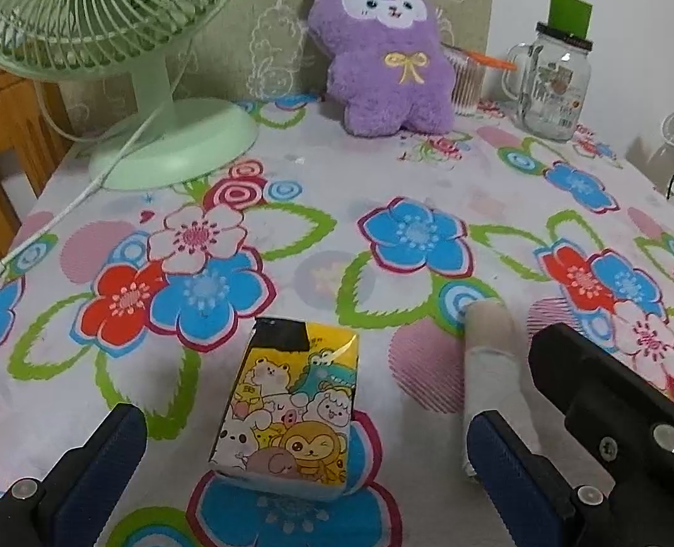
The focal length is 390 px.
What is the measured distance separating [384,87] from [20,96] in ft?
1.31

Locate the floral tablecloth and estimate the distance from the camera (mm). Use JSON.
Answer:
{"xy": [238, 247], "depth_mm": 243}

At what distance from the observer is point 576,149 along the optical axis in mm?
407

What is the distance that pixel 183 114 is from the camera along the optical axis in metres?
0.35

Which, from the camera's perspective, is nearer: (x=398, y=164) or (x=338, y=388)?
(x=338, y=388)

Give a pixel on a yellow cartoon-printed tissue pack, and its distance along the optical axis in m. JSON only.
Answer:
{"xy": [291, 413], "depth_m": 0.141}

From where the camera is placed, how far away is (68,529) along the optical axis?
0.05 metres

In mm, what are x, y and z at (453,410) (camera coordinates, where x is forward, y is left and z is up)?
(170, -56, -64)

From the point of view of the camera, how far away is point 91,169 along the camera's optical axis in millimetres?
307

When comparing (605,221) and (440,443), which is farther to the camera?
(605,221)

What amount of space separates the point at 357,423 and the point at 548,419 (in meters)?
0.10

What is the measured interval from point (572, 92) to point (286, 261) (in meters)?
0.40

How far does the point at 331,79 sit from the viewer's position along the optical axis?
1.150 feet

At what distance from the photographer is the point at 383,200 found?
286mm

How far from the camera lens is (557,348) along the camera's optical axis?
0.273 ft

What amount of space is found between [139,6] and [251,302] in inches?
7.94

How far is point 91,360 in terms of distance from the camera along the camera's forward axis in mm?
175

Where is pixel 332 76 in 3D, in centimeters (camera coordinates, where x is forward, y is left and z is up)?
(34.7, 0.1, 19.4)

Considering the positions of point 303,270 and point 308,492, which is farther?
point 303,270
